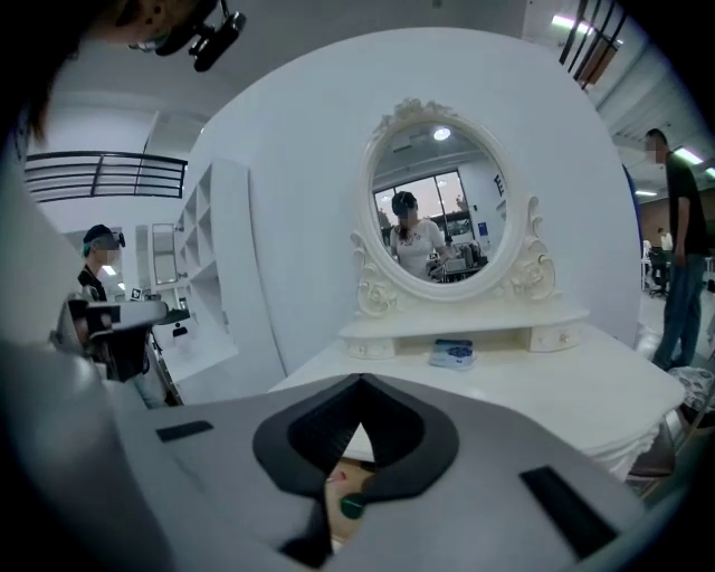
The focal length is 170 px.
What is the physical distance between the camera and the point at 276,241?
82.3 cm

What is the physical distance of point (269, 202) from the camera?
80.6cm

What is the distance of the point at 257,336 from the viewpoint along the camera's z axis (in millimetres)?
865

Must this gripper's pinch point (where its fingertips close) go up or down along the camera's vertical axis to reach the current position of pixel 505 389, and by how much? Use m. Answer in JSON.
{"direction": "down", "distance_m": 0.148}

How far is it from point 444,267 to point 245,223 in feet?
3.49

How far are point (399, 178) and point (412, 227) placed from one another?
183mm

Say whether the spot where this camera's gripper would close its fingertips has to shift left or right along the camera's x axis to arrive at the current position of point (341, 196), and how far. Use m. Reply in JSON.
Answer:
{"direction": "left", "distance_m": 0.068}

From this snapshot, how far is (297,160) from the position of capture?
2.227ft

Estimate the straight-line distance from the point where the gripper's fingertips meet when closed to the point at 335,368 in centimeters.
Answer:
43.6

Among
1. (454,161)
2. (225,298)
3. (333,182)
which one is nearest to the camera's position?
(454,161)

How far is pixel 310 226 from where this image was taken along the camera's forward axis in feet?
2.33

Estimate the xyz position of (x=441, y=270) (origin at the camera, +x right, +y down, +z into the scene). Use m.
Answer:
(0.264, -0.060, 0.511)

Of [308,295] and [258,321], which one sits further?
[258,321]

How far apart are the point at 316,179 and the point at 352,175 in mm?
182

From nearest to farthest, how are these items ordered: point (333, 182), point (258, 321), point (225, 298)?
point (333, 182)
point (225, 298)
point (258, 321)

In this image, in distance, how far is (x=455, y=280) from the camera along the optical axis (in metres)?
0.49

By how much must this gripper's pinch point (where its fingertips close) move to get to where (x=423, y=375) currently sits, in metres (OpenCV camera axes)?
(0.163, 0.158, 0.265)

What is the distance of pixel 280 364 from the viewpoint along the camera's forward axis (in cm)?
97.7

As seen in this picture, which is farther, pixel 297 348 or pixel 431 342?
pixel 297 348

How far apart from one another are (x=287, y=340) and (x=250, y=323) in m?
0.23

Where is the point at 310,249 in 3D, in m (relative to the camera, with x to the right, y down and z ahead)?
(-0.225, -0.180, 0.732)

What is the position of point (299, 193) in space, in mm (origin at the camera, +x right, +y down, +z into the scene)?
(-282, -449, 704)

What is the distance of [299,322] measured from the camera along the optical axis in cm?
84.5

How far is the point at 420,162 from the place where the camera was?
478 millimetres

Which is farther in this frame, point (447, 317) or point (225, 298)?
point (225, 298)

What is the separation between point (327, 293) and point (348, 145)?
0.63 m

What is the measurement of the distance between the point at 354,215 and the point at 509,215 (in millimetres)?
508
